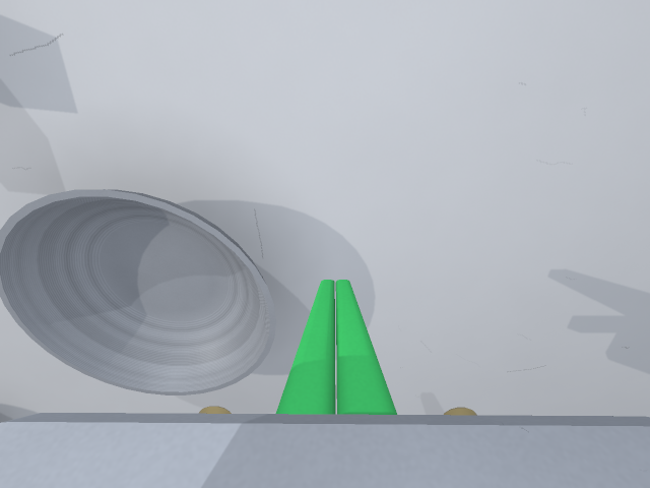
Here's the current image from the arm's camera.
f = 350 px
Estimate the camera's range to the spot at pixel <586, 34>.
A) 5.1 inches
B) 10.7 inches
A) 5.1 inches
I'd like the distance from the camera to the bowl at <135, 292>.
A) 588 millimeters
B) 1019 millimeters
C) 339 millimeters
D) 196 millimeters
D) 196 millimeters
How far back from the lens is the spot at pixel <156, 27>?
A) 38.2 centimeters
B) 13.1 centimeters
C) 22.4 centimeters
B) 13.1 centimeters
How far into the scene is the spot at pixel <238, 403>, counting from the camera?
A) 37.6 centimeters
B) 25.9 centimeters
B) 25.9 centimeters
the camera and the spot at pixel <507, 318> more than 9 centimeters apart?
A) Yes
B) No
A) Yes
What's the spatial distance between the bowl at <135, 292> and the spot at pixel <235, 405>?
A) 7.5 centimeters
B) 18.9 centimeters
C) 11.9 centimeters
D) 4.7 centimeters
C) 11.9 centimeters
